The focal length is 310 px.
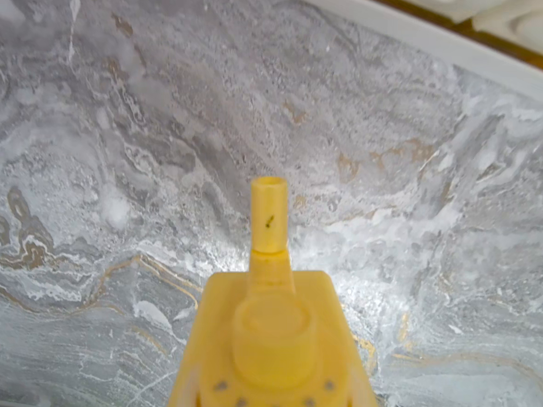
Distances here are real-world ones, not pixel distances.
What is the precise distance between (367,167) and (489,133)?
0.239 ft

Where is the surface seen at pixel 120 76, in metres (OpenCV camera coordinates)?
(-0.079, -0.062, 0.170)

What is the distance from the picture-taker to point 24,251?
0.189 m

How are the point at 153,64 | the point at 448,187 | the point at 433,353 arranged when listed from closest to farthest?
1. the point at 153,64
2. the point at 448,187
3. the point at 433,353

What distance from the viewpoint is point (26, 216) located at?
184 mm

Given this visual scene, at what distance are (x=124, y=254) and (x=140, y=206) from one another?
0.031m

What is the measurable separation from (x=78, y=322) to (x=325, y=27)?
22.5cm

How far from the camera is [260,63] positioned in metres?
0.171

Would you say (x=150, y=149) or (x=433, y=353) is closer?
(x=150, y=149)

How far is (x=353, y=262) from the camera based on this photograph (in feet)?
0.657

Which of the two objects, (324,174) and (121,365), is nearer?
(324,174)

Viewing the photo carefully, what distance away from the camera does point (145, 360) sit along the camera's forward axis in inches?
8.27

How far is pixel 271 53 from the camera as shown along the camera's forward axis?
0.170 meters

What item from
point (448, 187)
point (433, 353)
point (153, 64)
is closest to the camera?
point (153, 64)

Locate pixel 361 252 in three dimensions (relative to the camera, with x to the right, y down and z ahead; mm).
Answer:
(58, 31, 199)

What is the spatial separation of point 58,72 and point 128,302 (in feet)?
0.425

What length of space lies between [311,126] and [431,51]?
69 mm

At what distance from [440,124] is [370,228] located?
6.8 cm

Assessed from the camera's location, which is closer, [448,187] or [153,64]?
[153,64]

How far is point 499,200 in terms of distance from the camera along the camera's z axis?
195mm

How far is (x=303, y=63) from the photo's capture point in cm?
17.2

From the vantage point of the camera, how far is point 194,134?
178 mm

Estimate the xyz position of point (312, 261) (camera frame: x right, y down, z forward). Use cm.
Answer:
(2.6, 3.6, 19.9)
